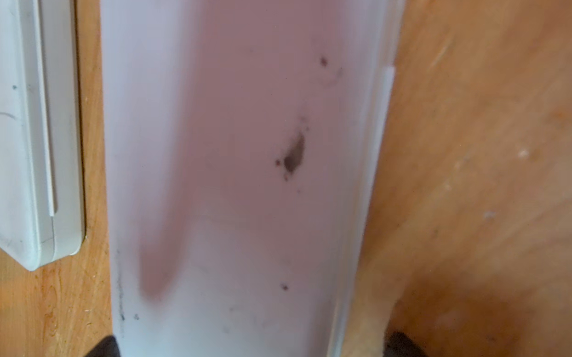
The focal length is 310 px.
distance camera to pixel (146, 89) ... 10 centimeters
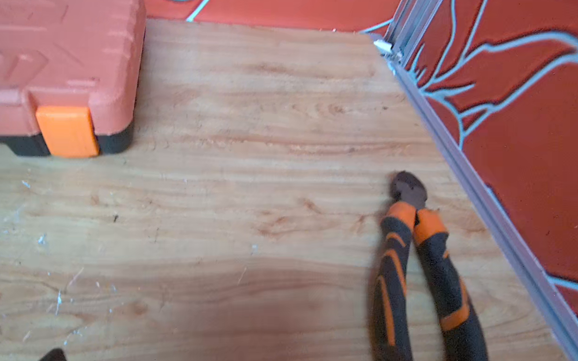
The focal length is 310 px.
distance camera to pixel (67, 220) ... 19 centimeters
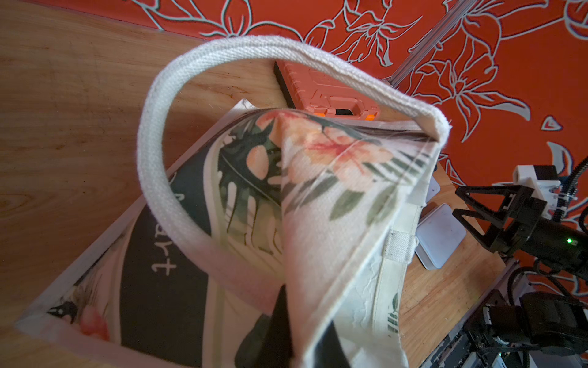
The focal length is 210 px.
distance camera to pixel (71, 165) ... 26 centimeters
